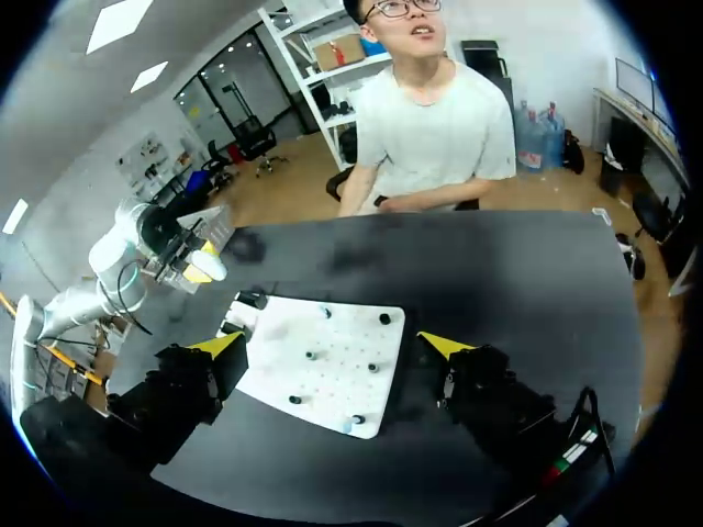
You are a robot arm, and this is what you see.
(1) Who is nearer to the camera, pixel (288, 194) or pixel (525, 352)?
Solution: Going with pixel (525, 352).
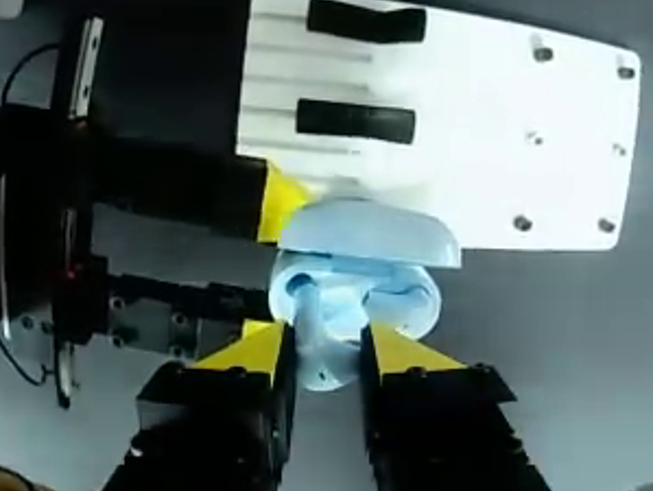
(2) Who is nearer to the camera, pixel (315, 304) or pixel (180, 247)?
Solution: Going with pixel (315, 304).
